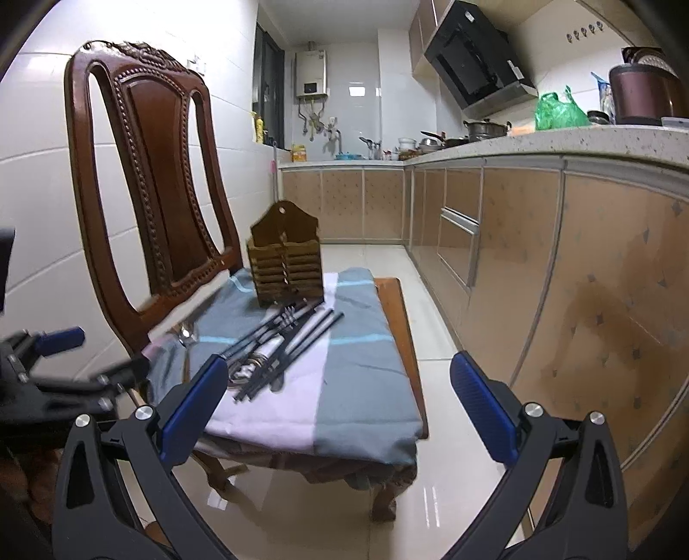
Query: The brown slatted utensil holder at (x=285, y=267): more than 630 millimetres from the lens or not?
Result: Nope.
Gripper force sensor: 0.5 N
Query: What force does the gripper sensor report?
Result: 0.5 N
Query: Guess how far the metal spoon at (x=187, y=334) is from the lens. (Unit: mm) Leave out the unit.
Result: 409
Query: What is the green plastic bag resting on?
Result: The green plastic bag is on the kitchen countertop.
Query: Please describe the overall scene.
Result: This is a narrow kitchen with white tiled walls, a pale floor and tan cabinets along the right and far sides. A wooden chair in the foreground has a striped cloth over its seat, with utensils and a slatted wooden holder on it. Dark gripper fingers with blue pads show at the edges of the view.
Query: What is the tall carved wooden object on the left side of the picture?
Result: It is the back of a dark wooden chair.
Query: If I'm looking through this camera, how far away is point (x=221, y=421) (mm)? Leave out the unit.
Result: 255
